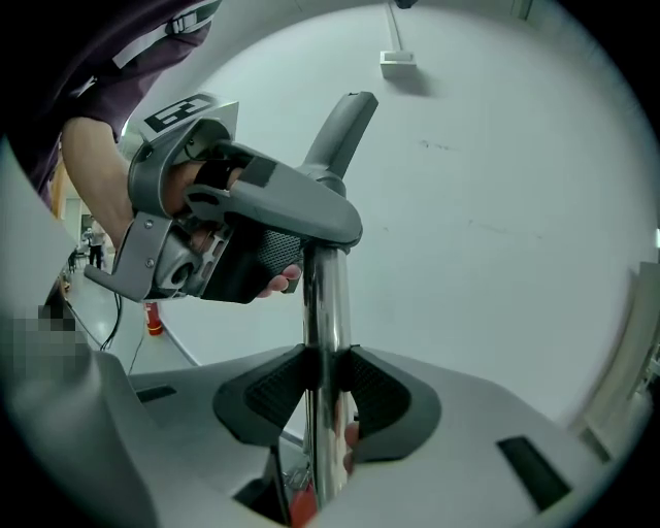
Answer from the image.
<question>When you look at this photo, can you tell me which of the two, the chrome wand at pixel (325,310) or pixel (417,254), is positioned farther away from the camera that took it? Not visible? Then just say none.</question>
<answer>pixel (417,254)</answer>
